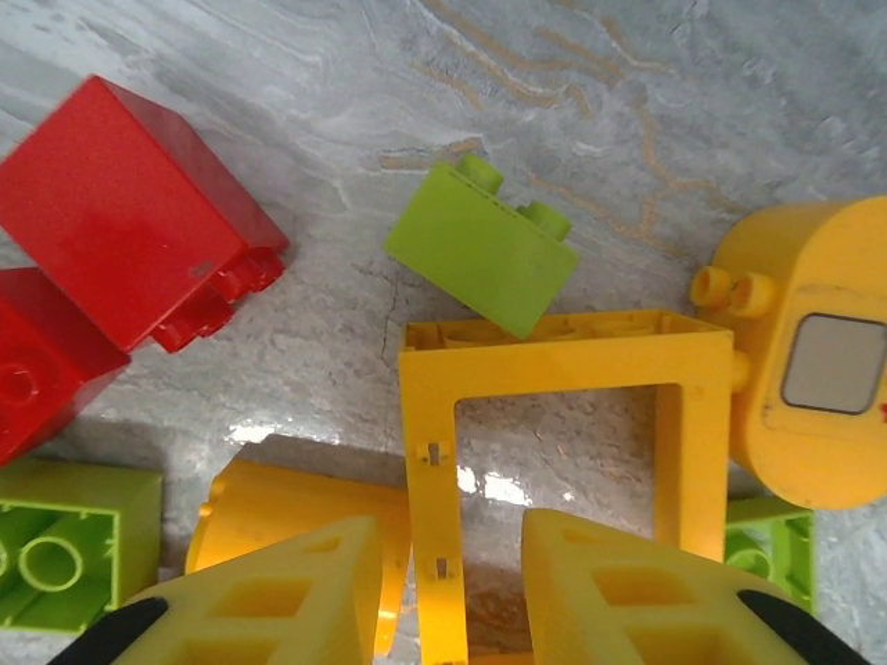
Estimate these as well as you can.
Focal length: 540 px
Input: Report the depth value at the yellow rounded plastic block.
Output: Close to 10.3 cm.
Input: The lime-green studded plastic brick at (485, 256), length end to end?
Output: 3.1 cm.
Input: Give me the depth of the red plastic cube brick at (125, 222).
Output: Somewhere near 9.5 cm.
